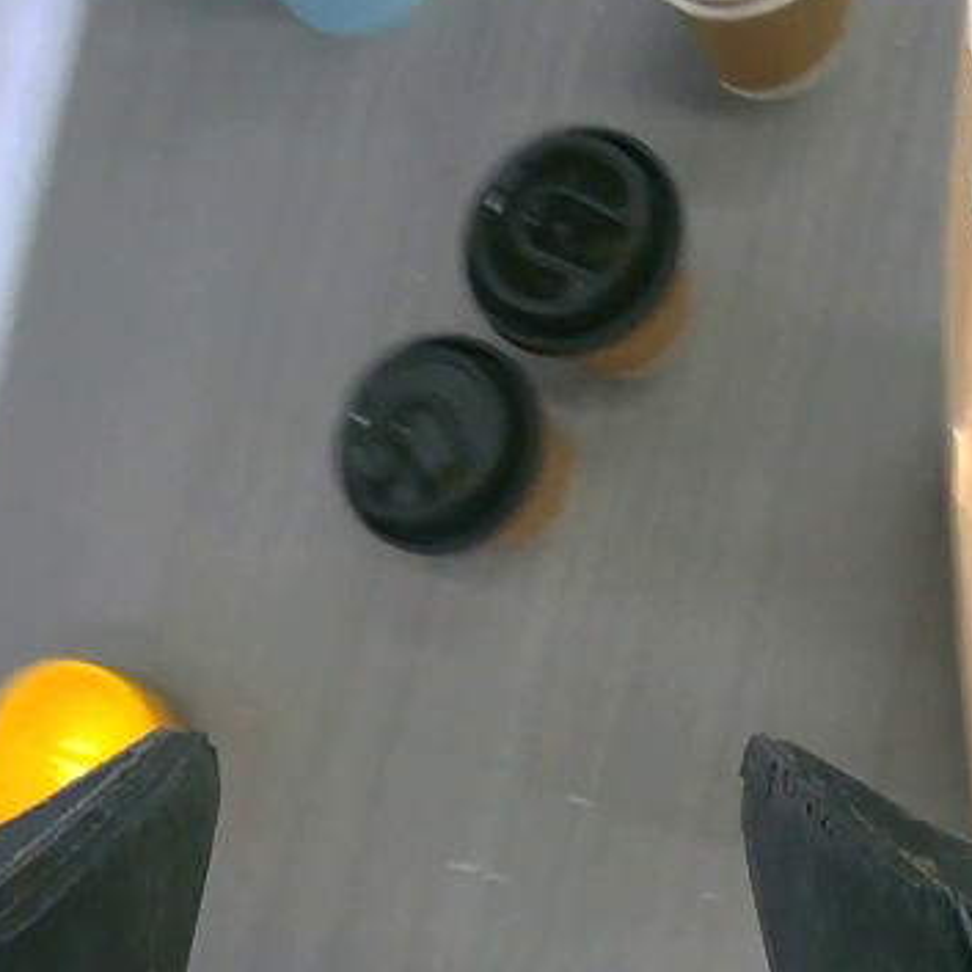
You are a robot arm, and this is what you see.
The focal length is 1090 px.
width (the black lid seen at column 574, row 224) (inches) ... 3.3
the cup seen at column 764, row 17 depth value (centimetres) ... 40.4
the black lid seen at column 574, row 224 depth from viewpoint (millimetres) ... 407
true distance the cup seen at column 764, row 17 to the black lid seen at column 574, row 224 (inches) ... 4.2
